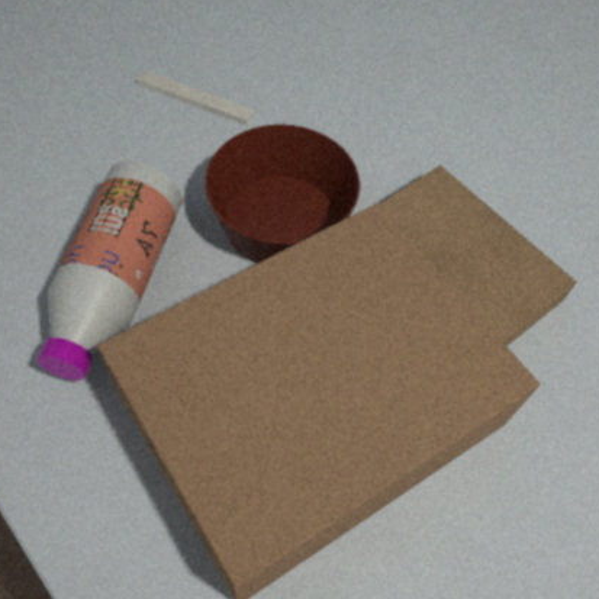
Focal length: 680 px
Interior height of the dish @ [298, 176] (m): 0.042
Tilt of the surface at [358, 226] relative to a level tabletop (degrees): 0
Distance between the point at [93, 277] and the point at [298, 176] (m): 0.186
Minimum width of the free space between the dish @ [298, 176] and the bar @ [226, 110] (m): 0.055
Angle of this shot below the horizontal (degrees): 59
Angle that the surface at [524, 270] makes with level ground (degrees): 0
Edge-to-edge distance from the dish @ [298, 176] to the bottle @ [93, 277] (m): 0.020
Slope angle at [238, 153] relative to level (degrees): 76
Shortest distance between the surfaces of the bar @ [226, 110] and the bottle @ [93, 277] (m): 0.108
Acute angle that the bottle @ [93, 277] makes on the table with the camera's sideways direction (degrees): 76
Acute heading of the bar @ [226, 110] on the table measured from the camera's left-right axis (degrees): 25
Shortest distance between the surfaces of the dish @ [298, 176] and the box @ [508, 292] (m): 0.009
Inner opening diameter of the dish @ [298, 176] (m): 0.103
